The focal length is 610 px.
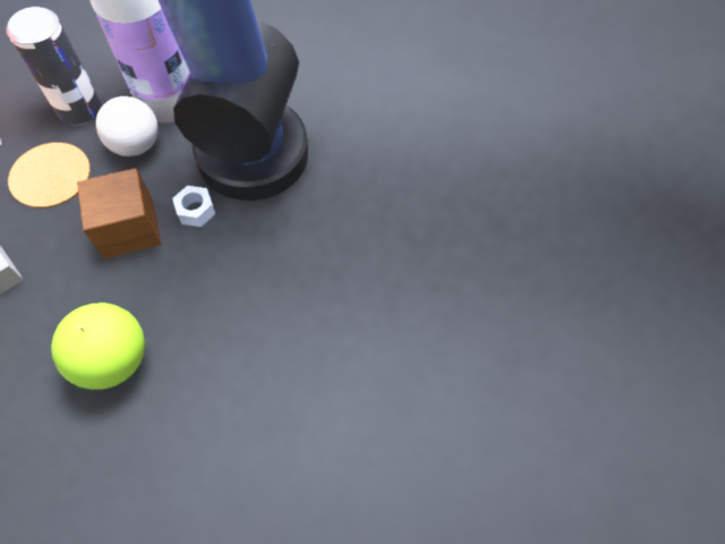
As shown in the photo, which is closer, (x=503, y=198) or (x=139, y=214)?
(x=139, y=214)

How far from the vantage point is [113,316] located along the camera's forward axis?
0.565 metres

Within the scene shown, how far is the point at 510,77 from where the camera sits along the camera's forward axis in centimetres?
79.9

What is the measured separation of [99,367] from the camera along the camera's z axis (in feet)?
1.797

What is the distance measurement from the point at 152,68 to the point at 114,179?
0.448ft

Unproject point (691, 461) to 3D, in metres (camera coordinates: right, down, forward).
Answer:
(0.311, 0.179, 0.579)

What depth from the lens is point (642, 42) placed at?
0.833 m

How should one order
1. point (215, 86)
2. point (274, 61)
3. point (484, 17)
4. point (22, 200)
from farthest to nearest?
point (484, 17) → point (22, 200) → point (274, 61) → point (215, 86)

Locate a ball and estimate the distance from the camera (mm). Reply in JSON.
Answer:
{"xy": [127, 126], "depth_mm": 678}

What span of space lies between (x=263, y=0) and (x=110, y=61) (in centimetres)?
22.5

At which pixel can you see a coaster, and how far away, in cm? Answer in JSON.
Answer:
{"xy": [49, 175], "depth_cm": 71.2}

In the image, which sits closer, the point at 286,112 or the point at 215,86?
the point at 215,86

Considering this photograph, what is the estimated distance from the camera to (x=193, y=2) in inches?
19.71

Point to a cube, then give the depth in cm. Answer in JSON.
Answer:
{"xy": [118, 213], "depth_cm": 62.1}

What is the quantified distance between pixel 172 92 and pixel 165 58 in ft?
0.160

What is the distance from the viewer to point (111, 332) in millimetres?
555

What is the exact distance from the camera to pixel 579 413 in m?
0.598

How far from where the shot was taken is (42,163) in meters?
0.719

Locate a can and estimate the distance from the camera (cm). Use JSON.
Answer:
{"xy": [54, 65], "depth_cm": 66.6}

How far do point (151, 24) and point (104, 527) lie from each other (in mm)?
491

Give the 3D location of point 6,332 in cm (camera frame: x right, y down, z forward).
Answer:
(-36.4, 6.2, 62.6)
